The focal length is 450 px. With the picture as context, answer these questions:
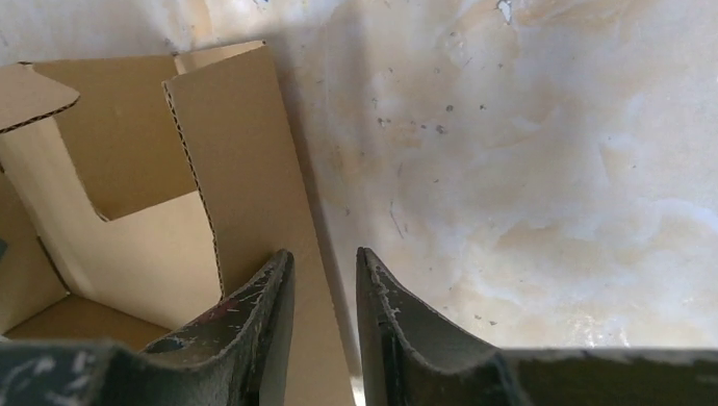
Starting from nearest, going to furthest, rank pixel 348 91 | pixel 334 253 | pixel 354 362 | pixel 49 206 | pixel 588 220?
pixel 588 220, pixel 348 91, pixel 334 253, pixel 354 362, pixel 49 206

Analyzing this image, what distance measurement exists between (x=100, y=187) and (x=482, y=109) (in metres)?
0.129

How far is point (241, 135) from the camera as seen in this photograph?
0.144 metres

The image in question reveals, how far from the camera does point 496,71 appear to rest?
0.128 meters

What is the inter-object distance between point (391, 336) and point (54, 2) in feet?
0.806

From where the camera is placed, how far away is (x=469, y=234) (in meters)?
0.158

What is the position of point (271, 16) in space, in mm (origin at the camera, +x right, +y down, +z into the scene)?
(-31, -67, 157)

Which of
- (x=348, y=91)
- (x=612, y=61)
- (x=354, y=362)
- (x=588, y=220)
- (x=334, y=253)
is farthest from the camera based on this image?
(x=354, y=362)

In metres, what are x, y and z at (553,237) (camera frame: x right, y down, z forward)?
(0.060, 0.011, 0.143)

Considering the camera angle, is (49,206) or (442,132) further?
(49,206)

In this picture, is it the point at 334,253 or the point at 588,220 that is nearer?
the point at 588,220

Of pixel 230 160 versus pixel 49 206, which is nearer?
pixel 230 160

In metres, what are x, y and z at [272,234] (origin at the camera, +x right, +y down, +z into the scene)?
(-0.031, 0.011, 0.159)

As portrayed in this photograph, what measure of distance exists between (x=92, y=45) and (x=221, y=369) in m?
0.222

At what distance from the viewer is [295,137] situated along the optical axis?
0.177 m

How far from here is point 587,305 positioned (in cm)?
14.8

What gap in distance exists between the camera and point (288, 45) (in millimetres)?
159

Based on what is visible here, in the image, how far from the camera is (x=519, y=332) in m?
0.166

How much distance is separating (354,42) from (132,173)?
9.1cm

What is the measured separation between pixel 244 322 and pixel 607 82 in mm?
105

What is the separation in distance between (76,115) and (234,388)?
0.419 feet

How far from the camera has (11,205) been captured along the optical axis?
34.2 centimetres

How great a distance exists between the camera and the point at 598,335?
15.0cm
